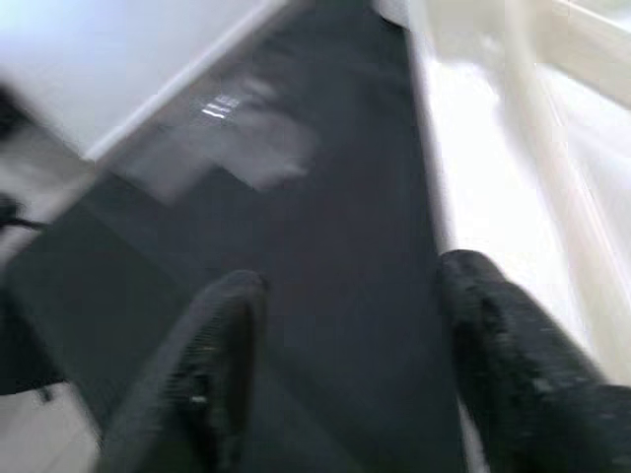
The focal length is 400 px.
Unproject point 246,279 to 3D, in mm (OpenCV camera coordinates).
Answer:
(-16, 11, 95)

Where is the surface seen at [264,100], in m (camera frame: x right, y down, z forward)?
(-0.044, -0.113, 0.342)

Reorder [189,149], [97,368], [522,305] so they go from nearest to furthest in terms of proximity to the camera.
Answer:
1. [522,305]
2. [97,368]
3. [189,149]

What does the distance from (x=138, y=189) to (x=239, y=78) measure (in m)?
0.14

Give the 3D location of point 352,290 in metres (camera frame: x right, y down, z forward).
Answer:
(0.020, 0.032, 0.223)

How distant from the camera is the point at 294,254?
0.801ft

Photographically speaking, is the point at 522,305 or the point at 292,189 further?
the point at 292,189

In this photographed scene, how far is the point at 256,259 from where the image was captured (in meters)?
0.25

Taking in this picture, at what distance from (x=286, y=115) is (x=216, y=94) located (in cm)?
8.1

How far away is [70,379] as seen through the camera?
0.23 m

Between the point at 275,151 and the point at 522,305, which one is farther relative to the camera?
the point at 275,151

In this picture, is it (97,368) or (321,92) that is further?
(321,92)

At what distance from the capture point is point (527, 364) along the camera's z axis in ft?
0.20

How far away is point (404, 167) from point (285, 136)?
9.9cm

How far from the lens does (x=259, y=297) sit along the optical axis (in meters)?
0.10

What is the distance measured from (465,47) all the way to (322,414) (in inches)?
10.26

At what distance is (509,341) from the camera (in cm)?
6.5

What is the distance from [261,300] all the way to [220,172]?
22.0 cm

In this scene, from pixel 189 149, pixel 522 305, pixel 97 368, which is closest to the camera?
pixel 522 305

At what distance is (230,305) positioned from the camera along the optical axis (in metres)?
0.08

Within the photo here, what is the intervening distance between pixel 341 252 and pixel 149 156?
7.51 inches

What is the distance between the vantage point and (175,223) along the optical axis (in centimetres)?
28.0

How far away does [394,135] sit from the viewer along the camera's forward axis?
11.21 inches
